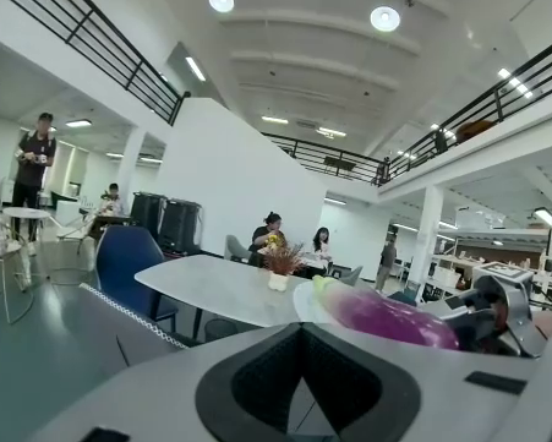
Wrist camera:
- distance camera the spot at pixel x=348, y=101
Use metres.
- approx. 6.12 meters
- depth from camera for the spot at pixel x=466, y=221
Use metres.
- approx. 1.70 meters
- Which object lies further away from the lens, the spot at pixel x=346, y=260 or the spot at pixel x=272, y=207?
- the spot at pixel x=346, y=260
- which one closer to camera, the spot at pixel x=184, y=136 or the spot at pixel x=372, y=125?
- the spot at pixel x=184, y=136
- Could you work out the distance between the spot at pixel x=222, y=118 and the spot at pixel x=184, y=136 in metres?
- approx. 1.04 meters
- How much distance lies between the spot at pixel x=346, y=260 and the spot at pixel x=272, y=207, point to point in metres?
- approx. 3.59 meters
